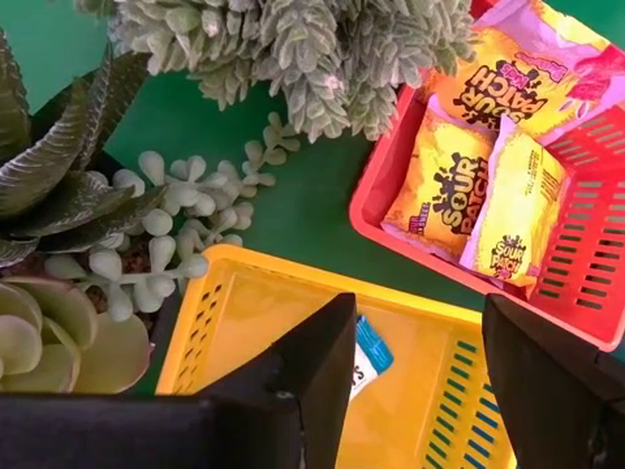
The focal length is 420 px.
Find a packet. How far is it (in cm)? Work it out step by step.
Location: (435, 209)
Endpoints: (409, 165), (484, 195)
Size in the image = √((484 − 409)² + (195 − 165)²) = 81 px
Real size ≈ 4.2 cm
Distance = focal length × real size ÷ size in the image = 420 × 4.2 ÷ 81 = 21.8 cm
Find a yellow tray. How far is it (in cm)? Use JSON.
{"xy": [423, 417], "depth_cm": 23.2}
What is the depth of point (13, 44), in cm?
16.3
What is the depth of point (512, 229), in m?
0.211
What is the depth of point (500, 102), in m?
0.203
